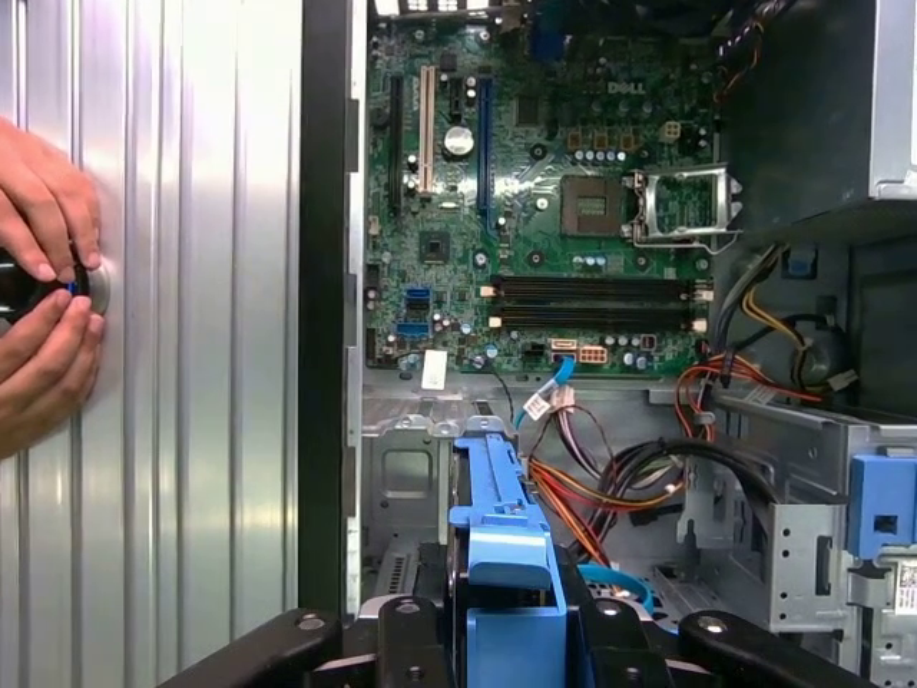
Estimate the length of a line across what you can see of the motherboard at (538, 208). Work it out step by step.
True span ≈ 22.5 cm
Edge pixels: (533, 372), (544, 44)
Span in the image = √((544 − 533)² + (372 − 44)²) = 328 px
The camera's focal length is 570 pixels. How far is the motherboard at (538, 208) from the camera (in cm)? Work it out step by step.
Depth = focal length × true span / span in the image = 570 × 22.5 / 328 = 39.1 cm
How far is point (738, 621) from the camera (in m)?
0.106
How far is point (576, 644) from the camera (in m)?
0.112
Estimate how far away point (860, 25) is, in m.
0.266
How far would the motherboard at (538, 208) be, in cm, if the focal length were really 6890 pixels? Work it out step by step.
Depth = focal length × true span / span in the image = 6890 × 22.5 / 328 = 472.6 cm
